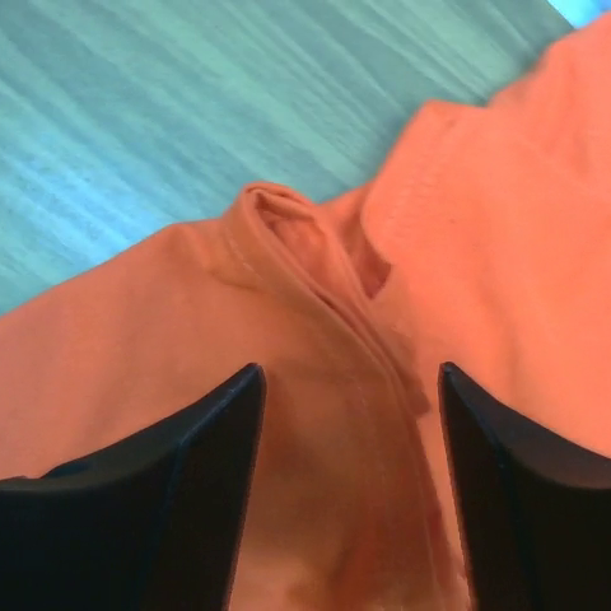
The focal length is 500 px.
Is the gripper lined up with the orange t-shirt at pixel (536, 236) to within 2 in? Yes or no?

No

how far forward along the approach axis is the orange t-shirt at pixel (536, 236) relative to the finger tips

Roughly 5.1 cm

